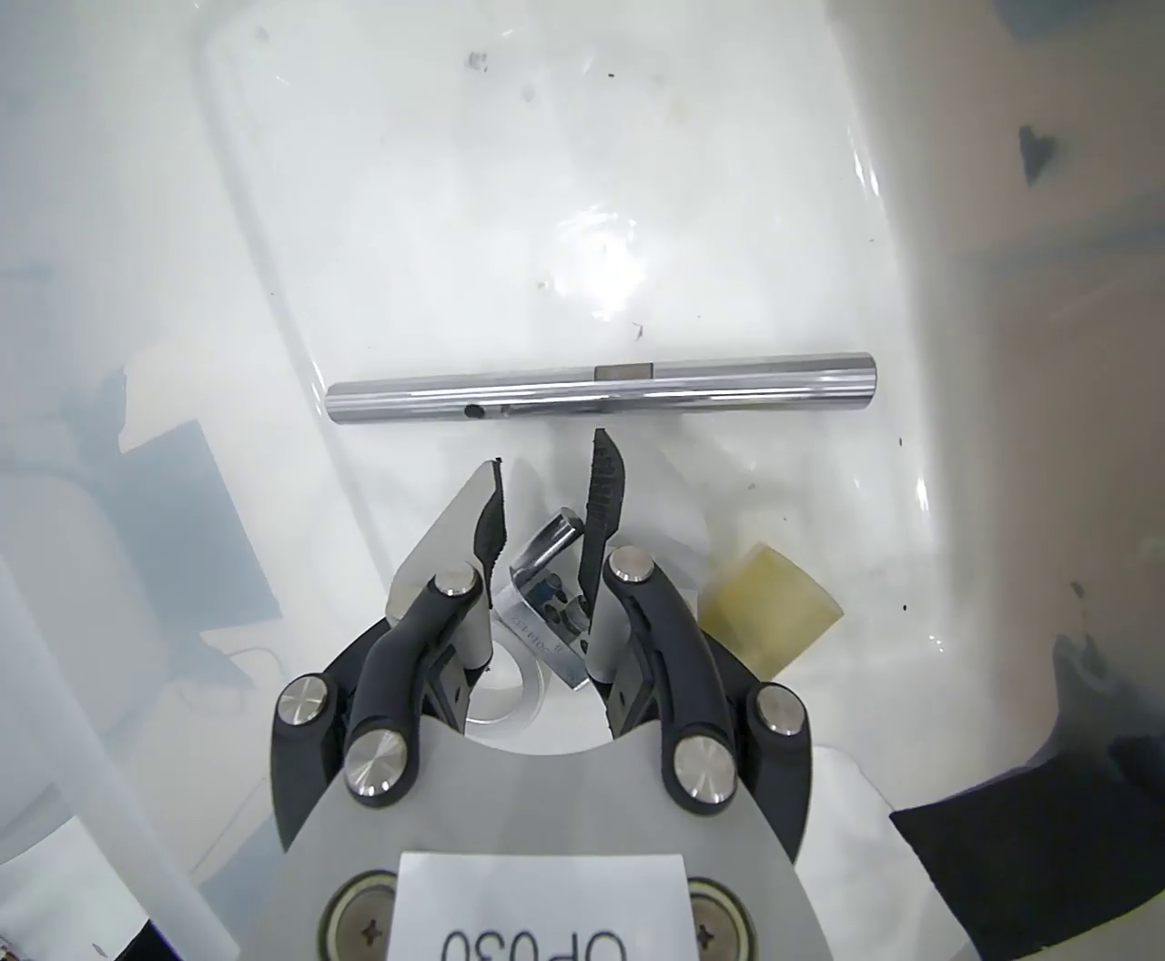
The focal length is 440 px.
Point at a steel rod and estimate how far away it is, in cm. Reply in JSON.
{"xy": [599, 387], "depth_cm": 13.0}
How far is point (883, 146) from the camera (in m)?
0.106
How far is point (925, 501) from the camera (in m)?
0.124
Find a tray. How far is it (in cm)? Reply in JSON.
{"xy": [546, 180], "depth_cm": 12.7}
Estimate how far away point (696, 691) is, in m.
0.067
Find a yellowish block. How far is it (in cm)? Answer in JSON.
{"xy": [772, 607], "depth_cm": 12.8}
